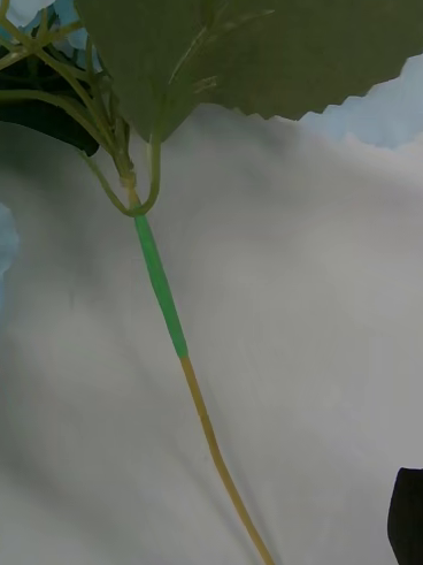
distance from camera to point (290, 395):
17.4 cm
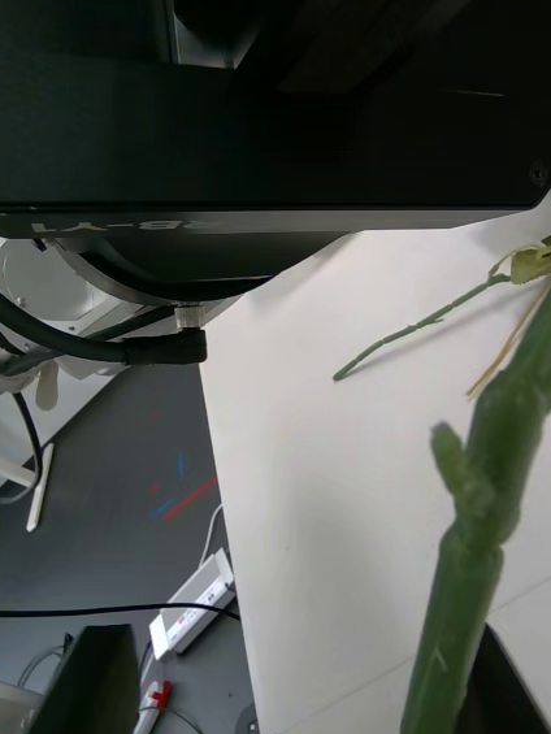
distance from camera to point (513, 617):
27.6 cm
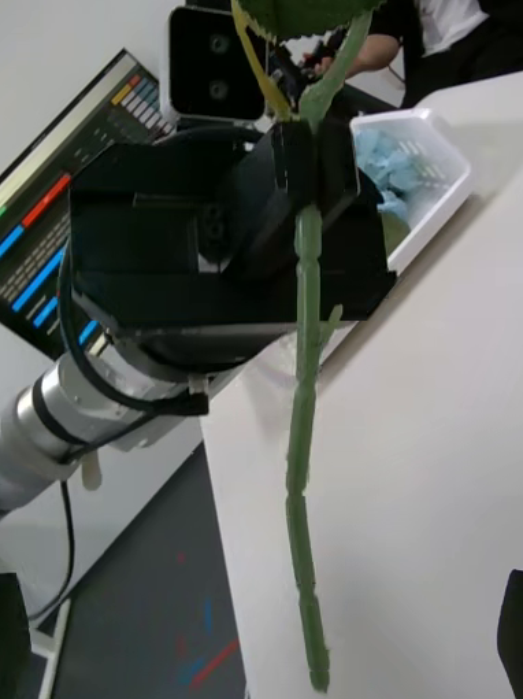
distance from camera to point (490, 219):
59.8 cm
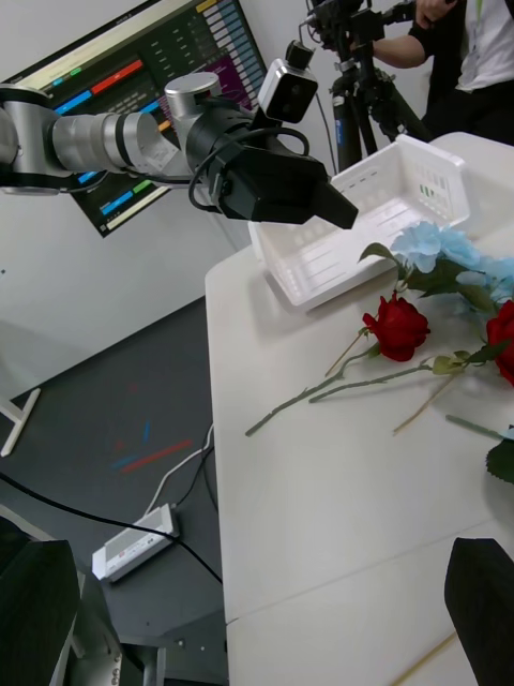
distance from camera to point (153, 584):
141.7 cm
